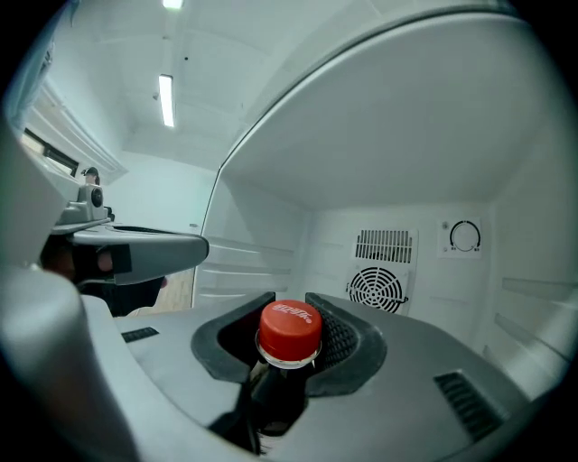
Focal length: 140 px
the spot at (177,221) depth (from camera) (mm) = 2411
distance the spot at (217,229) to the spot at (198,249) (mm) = 104
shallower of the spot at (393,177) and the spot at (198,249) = spot at (198,249)
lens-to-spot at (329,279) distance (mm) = 240
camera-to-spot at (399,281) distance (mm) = 155
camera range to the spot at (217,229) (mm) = 196
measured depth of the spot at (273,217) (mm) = 258
